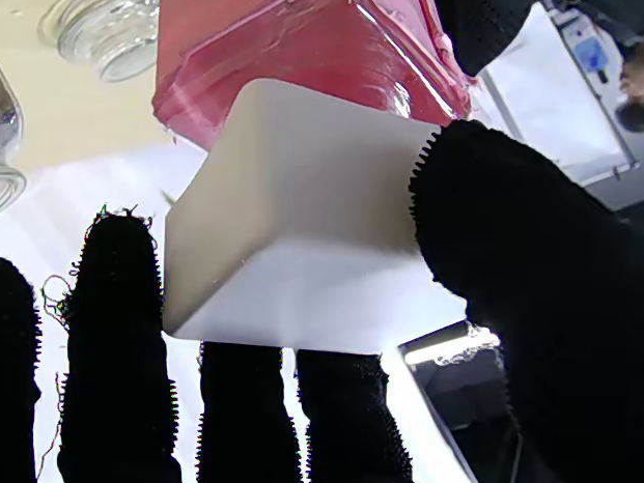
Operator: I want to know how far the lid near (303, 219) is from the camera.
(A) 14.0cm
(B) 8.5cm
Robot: B
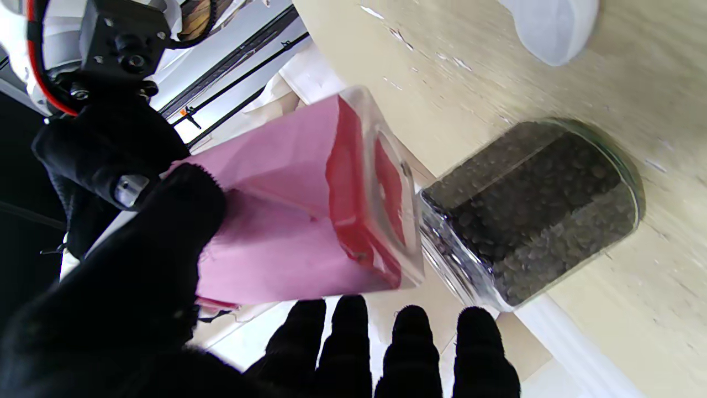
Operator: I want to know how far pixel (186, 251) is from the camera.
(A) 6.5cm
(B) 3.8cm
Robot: A
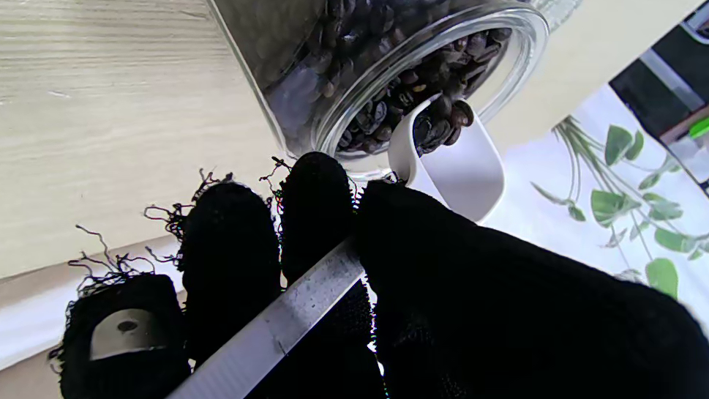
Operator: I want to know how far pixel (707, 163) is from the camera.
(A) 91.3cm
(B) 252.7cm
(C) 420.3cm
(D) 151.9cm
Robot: B
